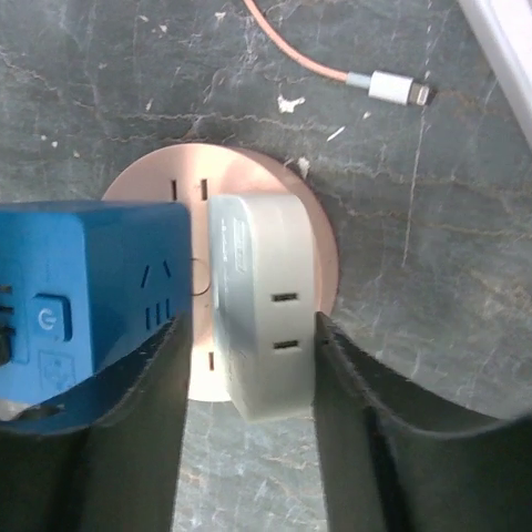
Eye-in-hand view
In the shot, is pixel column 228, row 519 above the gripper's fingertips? No
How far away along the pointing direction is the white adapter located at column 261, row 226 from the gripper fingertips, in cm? 0.8 centimetres
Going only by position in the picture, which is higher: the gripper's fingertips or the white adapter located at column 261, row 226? The white adapter located at column 261, row 226
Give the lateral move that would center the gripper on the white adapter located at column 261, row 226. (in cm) Right 0.4 centimetres
